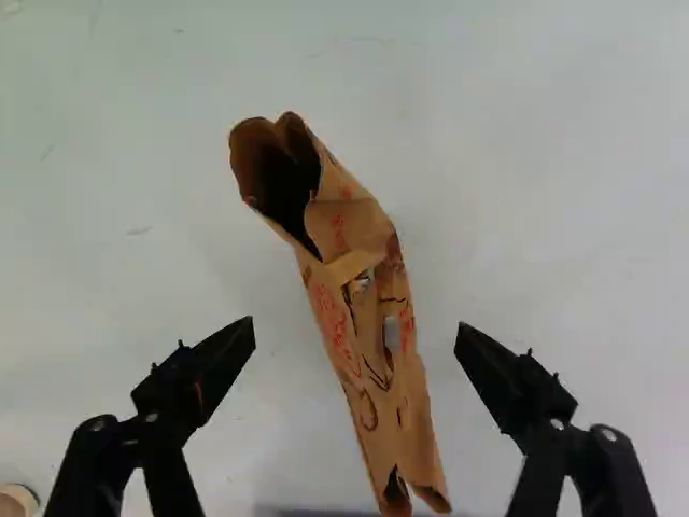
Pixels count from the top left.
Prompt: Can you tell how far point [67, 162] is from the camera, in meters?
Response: roughly 0.515m

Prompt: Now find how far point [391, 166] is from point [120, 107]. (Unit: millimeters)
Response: roughly 558mm

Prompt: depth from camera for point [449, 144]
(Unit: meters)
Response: roughly 0.502m

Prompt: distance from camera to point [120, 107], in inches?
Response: roughly 19.7in

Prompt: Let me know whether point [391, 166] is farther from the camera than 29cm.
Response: yes

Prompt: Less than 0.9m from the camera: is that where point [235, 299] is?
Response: yes

